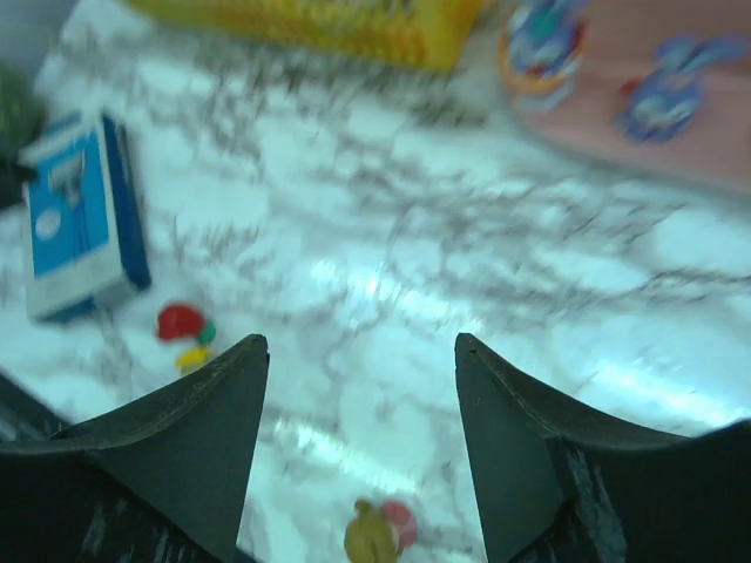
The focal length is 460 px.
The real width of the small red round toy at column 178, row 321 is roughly one inch.
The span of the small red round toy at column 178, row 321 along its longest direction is two inches.
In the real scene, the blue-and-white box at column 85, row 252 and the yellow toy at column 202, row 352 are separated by seven inches, point to point.
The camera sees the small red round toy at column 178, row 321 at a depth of fourteen inches.
